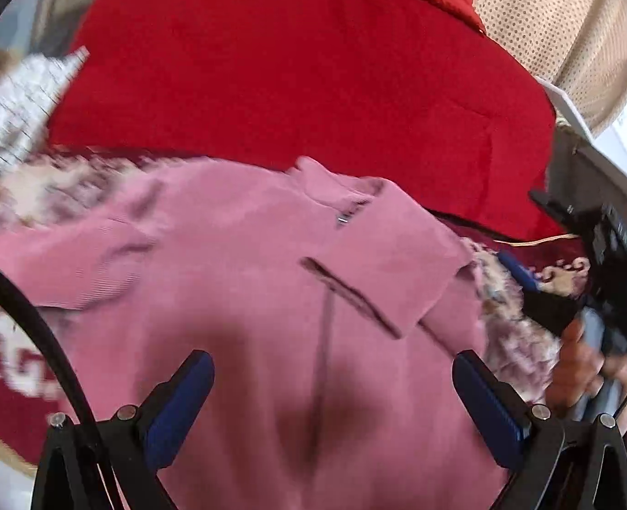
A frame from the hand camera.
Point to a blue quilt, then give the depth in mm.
I don't see a blue quilt.
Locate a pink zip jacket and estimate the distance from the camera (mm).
250,323, 216 millimetres
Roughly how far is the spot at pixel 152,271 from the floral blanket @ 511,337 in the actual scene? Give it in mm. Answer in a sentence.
The vector from the spot at pixel 152,271 to the floral blanket @ 511,337 has a length of 426 millimetres.
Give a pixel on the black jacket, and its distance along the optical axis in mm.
There isn't a black jacket in this view.
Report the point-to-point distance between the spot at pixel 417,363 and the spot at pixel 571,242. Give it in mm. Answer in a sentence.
From the spot at pixel 417,363 to the spot at pixel 571,242 it is 648 millimetres.
